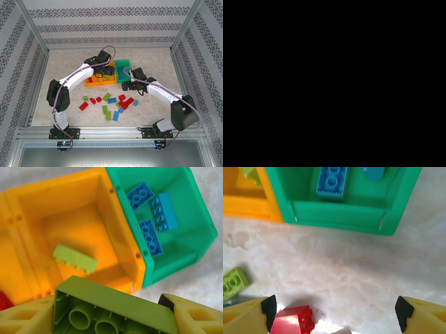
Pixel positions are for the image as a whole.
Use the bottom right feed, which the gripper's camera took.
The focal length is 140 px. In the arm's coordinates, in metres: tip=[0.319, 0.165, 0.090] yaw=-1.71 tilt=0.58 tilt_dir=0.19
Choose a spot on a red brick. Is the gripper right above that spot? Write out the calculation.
Red brick: at (292, 321)
Going straight down, the gripper lands at: (348, 286)
Offset right in the image ≈ -0.059 m
Offset up in the image ≈ -0.036 m
Image right, in the arm's axes = (cos(yaw), sin(yaw)) = (cos(-1.71), sin(-1.71)) = (-0.139, -0.990)
Image up, in the arm's axes = (-sin(yaw), cos(yaw)) = (0.990, -0.139)
Move = offset right × image right + offset up × image up = -0.059 × (-0.139, -0.990) + (-0.036) × (0.990, -0.139) = (-0.027, 0.063) m
Target = tip + move = (0.319, 0.165) + (-0.027, 0.063) = (0.292, 0.228) m
Length of the move = √((-0.027)² + 0.063²) = 0.069 m
Lined up (within 0.02 m)? 0.069 ≥ 0.02, so no
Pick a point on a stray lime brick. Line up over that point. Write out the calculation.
Stray lime brick: at (233, 282)
Going straight down, the gripper lands at: (348, 286)
Offset right in the image ≈ -0.163 m
Offset up in the image ≈ 0.002 m
Image right, in the arm's axes = (cos(yaw), sin(yaw)) = (cos(-1.71), sin(-1.71)) = (-0.139, -0.990)
Image up, in the arm's axes = (-sin(yaw), cos(yaw)) = (0.990, -0.139)
Move = offset right × image right + offset up × image up = -0.163 × (-0.139, -0.990) + 0.002 × (0.990, -0.139) = (0.025, 0.161) m
Target = tip + move = (0.319, 0.165) + (0.025, 0.161) = (0.344, 0.326) m
Length of the move = √(0.025² + 0.161²) = 0.163 m
Lined up before moving (within 0.02 m)? 0.163 ≥ 0.02, so no
